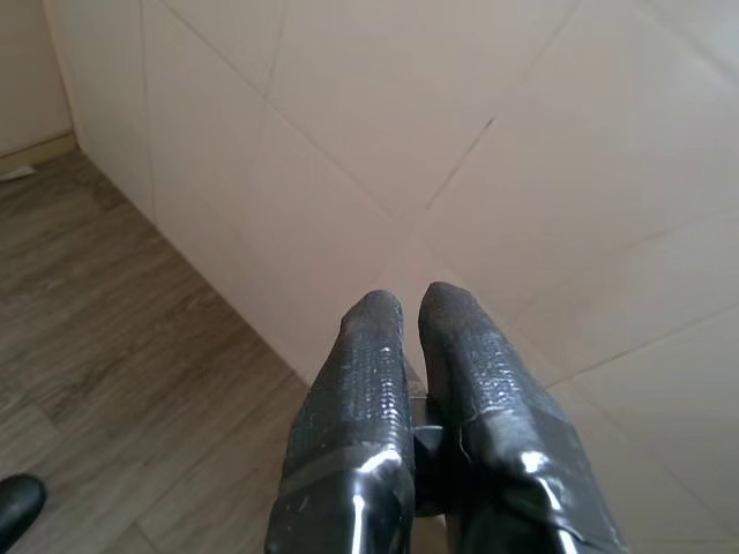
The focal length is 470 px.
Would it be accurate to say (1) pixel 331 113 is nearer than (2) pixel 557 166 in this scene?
No

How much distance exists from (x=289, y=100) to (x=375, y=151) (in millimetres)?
114

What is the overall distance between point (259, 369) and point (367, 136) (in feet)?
1.783

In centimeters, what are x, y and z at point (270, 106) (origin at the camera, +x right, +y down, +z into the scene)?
(-10.7, -17.7, 50.2)

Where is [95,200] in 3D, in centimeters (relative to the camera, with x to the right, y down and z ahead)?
(-53.4, -13.9, 90.6)

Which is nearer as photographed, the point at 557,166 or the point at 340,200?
the point at 557,166

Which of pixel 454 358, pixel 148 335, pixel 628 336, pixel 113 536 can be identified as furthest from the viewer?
pixel 148 335

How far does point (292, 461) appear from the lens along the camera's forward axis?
0.070 meters

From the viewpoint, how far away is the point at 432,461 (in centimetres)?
6.7

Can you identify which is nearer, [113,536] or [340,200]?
[340,200]

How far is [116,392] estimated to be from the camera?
749 mm

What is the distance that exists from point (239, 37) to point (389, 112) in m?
0.191

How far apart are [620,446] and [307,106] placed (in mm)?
453

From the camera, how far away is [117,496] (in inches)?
26.37

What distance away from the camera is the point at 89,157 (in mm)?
942

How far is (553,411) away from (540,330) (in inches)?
15.50

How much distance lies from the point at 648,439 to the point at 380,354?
18.13 inches

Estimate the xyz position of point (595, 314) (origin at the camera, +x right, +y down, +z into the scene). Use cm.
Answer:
(18.7, 3.6, 38.8)

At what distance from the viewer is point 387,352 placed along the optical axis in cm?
7.0

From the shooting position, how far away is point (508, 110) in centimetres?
33.8

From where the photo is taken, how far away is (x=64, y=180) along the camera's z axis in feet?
2.962

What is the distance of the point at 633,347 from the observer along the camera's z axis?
383 millimetres

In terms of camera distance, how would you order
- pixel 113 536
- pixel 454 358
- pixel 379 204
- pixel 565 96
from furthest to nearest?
pixel 113 536
pixel 379 204
pixel 565 96
pixel 454 358
